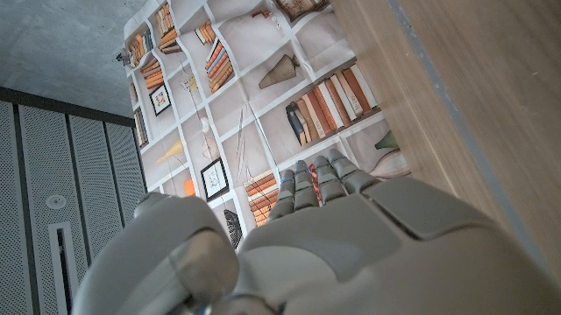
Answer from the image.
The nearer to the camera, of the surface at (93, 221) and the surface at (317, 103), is the surface at (317, 103).
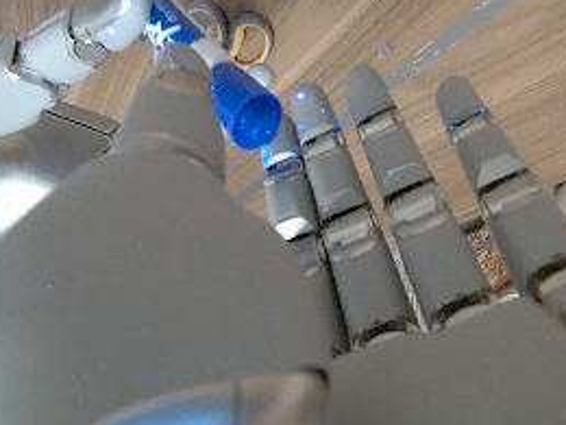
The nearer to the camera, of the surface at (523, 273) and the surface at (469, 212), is the surface at (523, 273).
